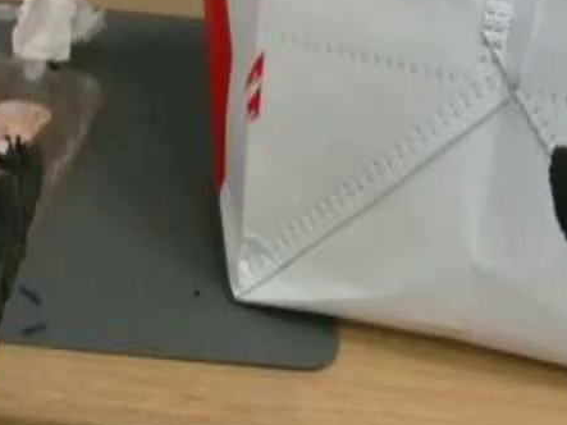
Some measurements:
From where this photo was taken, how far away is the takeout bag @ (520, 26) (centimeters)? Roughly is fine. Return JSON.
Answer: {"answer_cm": 23}
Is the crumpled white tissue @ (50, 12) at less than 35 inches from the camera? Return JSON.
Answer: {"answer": true}
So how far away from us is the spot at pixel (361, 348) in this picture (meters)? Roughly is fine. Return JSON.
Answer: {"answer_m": 0.28}
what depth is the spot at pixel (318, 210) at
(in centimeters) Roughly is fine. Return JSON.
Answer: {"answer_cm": 27}
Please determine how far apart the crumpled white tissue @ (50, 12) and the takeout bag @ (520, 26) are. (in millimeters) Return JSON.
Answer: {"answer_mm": 372}
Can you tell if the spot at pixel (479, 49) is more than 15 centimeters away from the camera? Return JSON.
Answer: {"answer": true}
